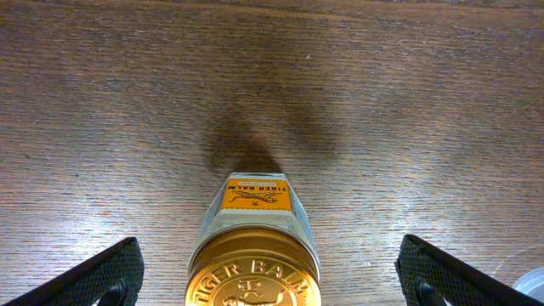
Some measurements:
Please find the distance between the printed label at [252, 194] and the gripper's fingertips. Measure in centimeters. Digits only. 2.1
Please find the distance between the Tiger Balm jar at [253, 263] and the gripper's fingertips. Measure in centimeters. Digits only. 2.2
